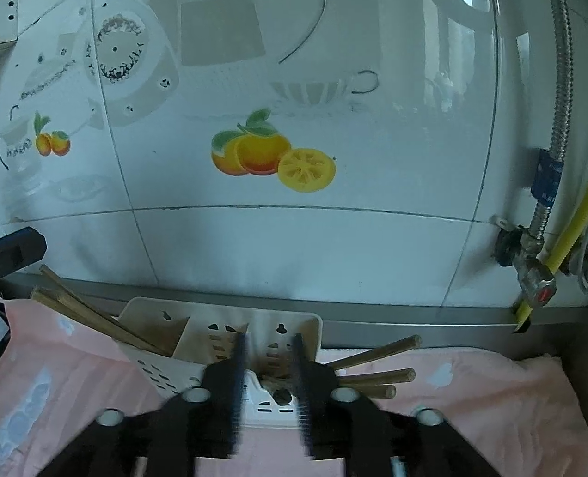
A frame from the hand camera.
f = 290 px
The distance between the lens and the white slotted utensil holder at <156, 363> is 22 cm.
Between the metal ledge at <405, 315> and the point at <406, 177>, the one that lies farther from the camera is the metal ledge at <405, 315>.
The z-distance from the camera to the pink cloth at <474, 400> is 27 cm.
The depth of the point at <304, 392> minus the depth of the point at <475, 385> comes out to -19 cm.
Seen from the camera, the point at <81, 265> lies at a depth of 31 cm.
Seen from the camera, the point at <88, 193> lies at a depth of 25 cm.
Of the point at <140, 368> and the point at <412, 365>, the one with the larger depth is the point at <412, 365>.
